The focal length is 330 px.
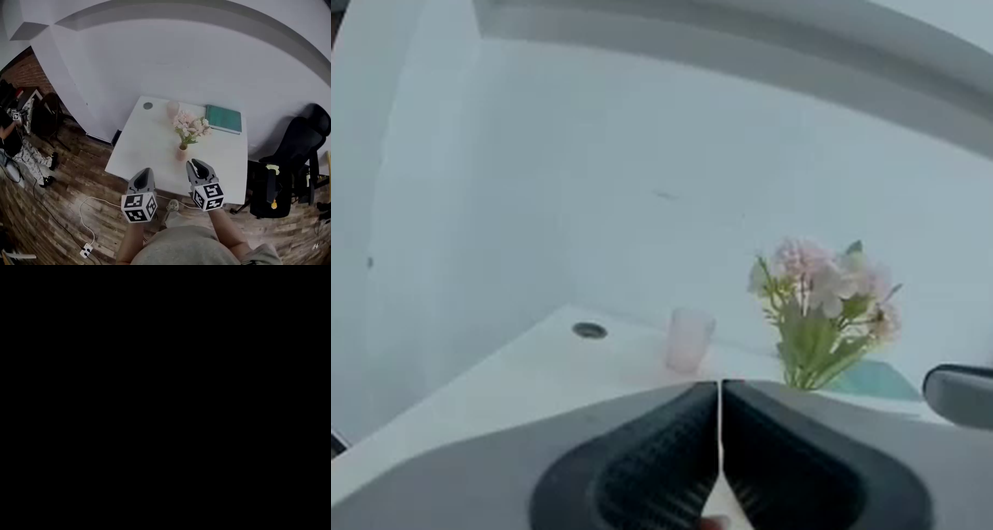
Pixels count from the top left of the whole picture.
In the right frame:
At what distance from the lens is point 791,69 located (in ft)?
1.888

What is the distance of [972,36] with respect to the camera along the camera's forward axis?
0.353 meters

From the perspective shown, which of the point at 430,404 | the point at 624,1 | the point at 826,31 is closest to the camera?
the point at 430,404

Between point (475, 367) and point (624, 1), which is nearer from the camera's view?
point (475, 367)

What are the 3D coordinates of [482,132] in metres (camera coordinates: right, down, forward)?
(-0.451, -0.310, 0.730)

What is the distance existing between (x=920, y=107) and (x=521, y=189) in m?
0.932

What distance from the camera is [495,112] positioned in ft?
2.346

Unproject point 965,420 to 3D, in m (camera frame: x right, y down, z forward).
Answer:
(0.155, 0.090, 0.126)

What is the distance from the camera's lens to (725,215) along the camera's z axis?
659 millimetres

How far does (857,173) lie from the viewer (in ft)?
1.942

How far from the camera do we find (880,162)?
577 millimetres

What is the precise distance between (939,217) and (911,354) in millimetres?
330

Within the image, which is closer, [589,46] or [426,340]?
[589,46]

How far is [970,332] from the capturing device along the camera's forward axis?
23.71 inches

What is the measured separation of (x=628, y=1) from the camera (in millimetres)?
609

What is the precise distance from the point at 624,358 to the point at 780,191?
1.454 ft

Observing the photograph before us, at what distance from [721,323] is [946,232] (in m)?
0.554
